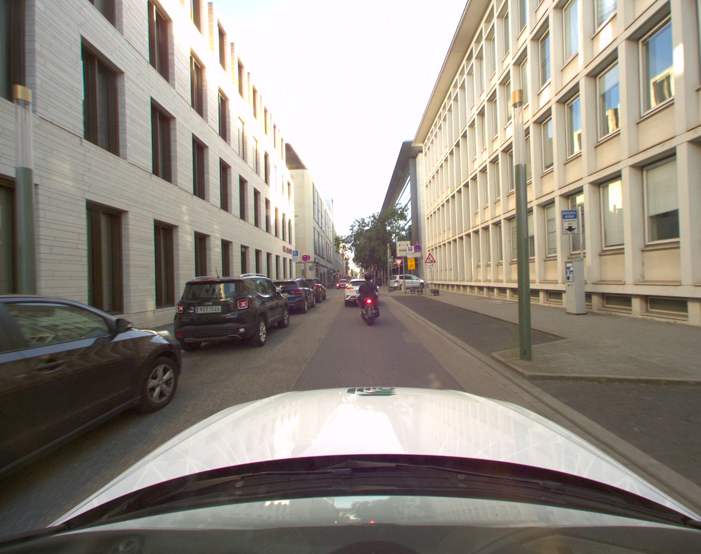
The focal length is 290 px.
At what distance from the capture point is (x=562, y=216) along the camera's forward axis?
8181 millimetres

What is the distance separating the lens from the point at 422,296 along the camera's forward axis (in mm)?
20308

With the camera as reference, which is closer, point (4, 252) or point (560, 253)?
point (4, 252)

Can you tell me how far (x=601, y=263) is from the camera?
828 centimetres

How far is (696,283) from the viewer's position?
5.67 metres

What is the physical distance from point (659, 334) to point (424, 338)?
15.4ft

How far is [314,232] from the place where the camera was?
46.6 meters

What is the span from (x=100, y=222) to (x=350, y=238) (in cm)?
3880

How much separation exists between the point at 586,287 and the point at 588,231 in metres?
1.69

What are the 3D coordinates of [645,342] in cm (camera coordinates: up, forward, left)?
(-119, 504, -540)

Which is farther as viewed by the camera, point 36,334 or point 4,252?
point 4,252

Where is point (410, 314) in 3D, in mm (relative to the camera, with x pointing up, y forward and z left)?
(-1541, 11956, -2528)

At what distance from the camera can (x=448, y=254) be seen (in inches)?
892

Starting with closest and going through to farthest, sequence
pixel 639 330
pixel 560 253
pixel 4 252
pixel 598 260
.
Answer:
1. pixel 639 330
2. pixel 4 252
3. pixel 598 260
4. pixel 560 253

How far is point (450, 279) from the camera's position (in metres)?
22.6

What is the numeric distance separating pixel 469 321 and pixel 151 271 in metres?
10.5

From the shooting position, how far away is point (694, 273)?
5.77m

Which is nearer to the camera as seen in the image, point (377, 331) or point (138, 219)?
point (377, 331)

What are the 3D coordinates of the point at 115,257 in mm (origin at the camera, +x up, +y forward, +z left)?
(548, 9028, 6864)

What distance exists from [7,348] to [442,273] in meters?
24.2

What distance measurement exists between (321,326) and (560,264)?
8436 millimetres

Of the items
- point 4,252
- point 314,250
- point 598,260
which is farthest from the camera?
point 314,250

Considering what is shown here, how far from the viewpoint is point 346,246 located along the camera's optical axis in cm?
5163
